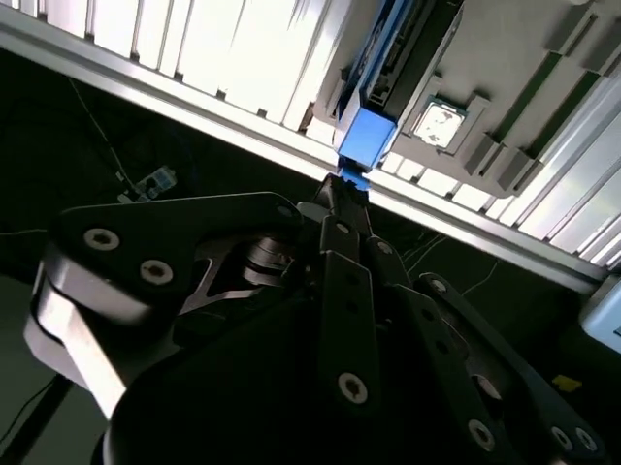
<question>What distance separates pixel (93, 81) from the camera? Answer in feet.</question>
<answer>1.1</answer>
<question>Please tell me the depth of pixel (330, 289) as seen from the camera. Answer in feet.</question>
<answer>0.3</answer>
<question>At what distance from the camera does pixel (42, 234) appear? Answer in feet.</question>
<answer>4.7</answer>
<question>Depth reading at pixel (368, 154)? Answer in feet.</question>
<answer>0.7</answer>
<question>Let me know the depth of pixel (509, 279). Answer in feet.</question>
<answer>4.8</answer>
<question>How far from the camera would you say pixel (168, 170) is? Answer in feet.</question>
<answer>4.2</answer>
